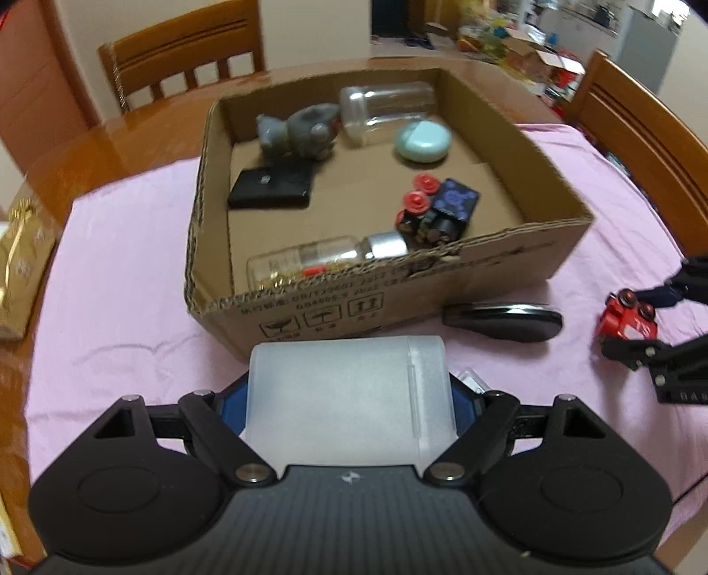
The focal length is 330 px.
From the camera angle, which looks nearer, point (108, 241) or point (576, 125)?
point (108, 241)

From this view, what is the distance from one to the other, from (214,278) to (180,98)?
0.444 meters

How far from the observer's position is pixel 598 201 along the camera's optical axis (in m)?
0.283

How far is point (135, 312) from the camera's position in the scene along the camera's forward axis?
0.734 feet

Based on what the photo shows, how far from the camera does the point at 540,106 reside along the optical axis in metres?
0.402

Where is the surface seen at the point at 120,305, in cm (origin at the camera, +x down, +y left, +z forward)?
(0.7, 19.2, 22.7)

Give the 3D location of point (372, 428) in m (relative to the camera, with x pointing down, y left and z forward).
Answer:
(0.045, -0.008, 0.108)

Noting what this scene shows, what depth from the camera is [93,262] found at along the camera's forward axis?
0.251 m

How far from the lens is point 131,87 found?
1.669 feet

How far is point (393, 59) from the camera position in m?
0.469

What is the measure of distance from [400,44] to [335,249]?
336.2 cm

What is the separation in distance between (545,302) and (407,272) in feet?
0.468

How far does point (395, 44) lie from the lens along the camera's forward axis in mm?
2470

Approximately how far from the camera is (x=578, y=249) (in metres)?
0.251

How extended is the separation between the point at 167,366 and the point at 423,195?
0.216 m

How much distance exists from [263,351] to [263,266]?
0.072 m

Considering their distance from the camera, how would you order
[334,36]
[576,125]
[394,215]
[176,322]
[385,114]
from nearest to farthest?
[176,322]
[394,215]
[385,114]
[576,125]
[334,36]

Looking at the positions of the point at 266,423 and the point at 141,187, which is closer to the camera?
the point at 266,423

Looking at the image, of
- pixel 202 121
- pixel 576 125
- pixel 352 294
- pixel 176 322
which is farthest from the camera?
pixel 576 125

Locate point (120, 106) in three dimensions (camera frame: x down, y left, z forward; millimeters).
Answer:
(-437, 526, 520)

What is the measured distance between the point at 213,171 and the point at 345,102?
0.141 m

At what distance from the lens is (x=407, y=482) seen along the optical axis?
0.057 m

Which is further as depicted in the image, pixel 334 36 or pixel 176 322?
pixel 334 36
